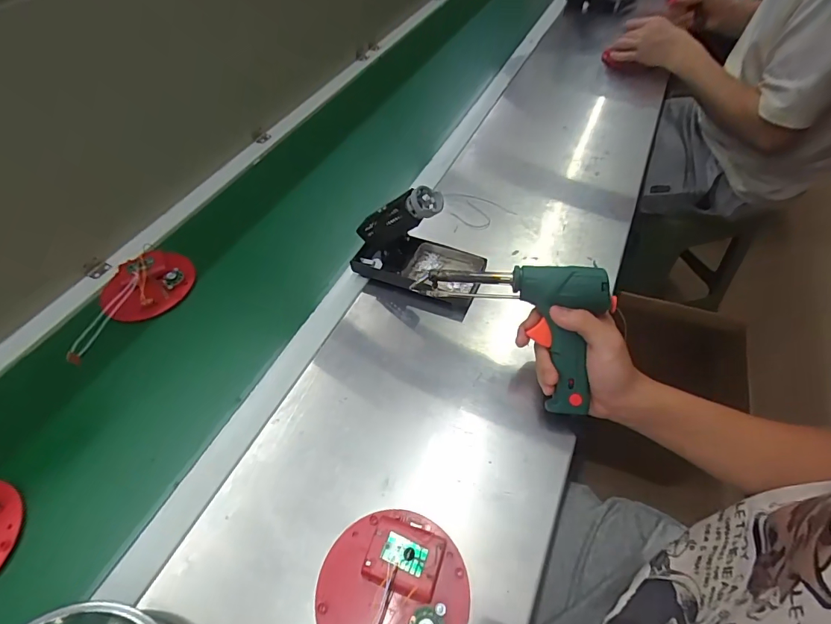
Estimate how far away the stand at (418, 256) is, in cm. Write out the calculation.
Edges: (369, 215), (482, 271)
Actual size ≈ 15.6 cm
Apparent size = √((482 − 369)² + (271 − 215)²) = 126 px
Focal length ≈ 430 px
Distance from the camera = focal length × actual size ÷ apparent size = 430 × 15.6 ÷ 126 = 53.2 cm
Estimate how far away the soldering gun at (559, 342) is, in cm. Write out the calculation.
Edges: (410, 287), (610, 287)
Actual size ≈ 20.1 cm
Apparent size = 610 − 410 = 200 px
Distance from the camera = focal length × actual size ÷ apparent size = 430 × 20.1 ÷ 200 = 43.2 cm
